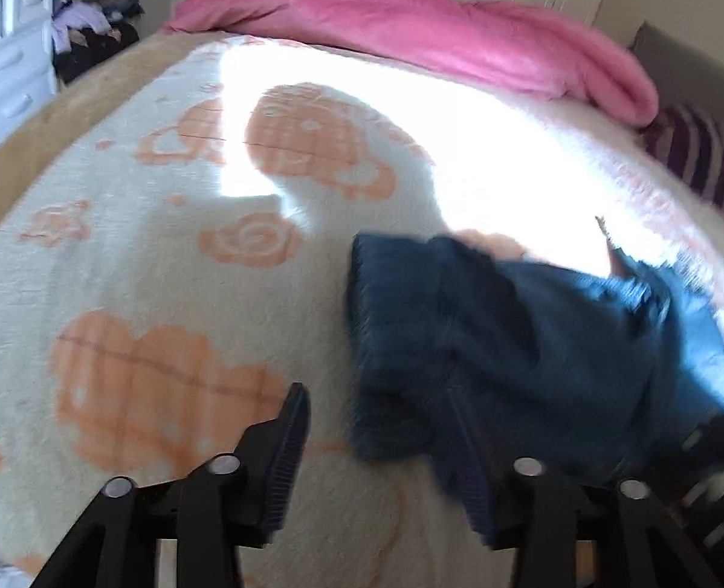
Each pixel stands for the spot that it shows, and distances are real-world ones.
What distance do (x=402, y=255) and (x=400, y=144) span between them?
0.24m

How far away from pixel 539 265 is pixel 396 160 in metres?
0.18

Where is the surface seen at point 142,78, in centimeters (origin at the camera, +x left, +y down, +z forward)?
(34.9, -34.0, 43.6)

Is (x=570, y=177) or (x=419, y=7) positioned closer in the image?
(x=570, y=177)

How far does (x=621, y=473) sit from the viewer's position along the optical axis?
14.6 centimetres

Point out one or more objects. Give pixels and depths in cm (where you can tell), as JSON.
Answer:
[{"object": "pink duvet", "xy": [440, 32], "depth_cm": 68.9}, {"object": "striped pillow", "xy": [694, 153]}, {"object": "dark blue denim pants", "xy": [507, 341]}]

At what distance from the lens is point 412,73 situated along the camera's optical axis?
2.104 feet

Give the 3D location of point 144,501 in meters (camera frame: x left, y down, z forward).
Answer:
(0.050, 0.047, 0.064)

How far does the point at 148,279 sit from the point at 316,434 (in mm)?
141

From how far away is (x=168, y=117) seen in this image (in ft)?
1.14

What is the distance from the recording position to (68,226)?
0.22 metres

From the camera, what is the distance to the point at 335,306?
22.3 centimetres

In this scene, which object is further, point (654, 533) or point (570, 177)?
point (570, 177)

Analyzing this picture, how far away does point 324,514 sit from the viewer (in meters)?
0.15

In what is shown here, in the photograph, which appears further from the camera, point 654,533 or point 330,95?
point 330,95

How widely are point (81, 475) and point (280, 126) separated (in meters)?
0.36

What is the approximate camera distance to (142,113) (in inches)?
13.71

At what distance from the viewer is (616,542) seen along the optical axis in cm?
4.8
